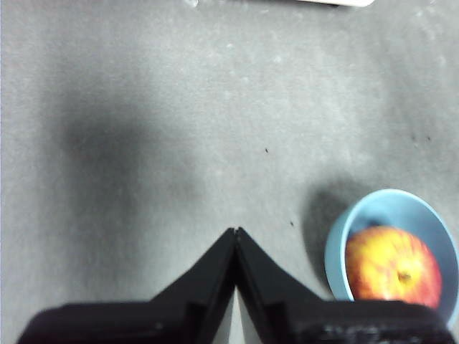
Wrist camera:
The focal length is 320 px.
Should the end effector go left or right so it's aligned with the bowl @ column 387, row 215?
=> right
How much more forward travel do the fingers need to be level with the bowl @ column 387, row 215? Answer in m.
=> 0.16
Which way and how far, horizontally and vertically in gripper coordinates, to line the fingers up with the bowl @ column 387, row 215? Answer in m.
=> right 0.14 / down 0.07
